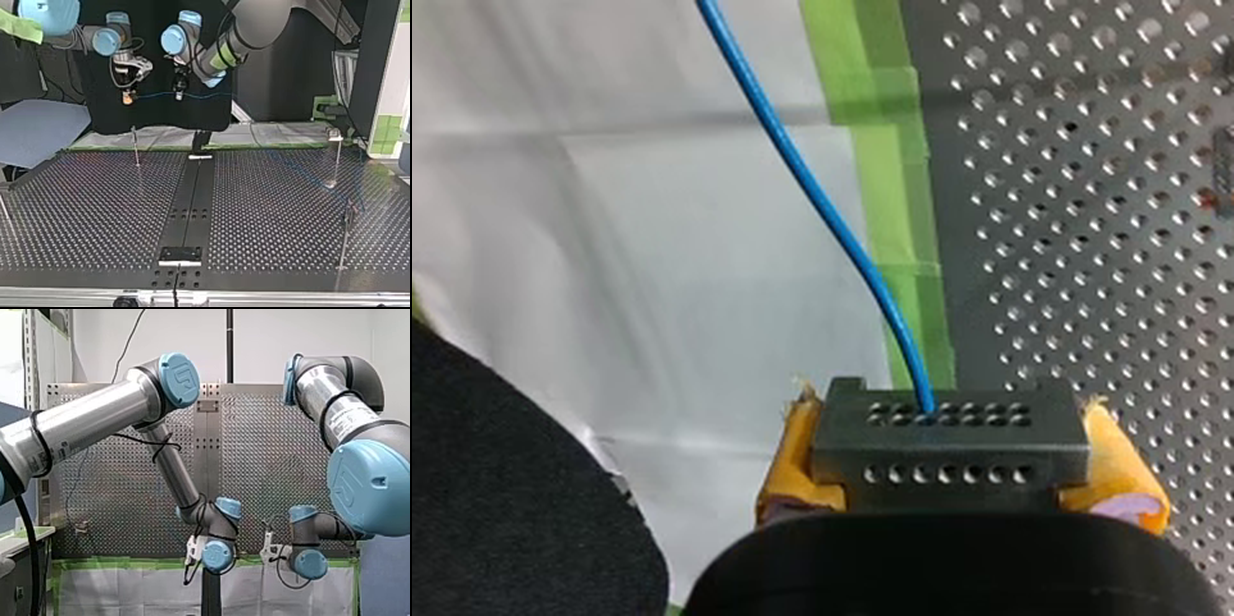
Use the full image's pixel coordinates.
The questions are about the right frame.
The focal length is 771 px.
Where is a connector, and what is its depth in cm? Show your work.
Location: (950, 437)
Edges: (813, 445), (1086, 445)
Size in the image = 1086 - 813 = 273 px
True size ≈ 4.0 cm
Depth = focal length × true size / size in the image = 771 × 4.0 / 273 = 11.3 cm
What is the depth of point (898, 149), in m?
0.404
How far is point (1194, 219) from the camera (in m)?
0.380
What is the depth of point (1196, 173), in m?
0.369
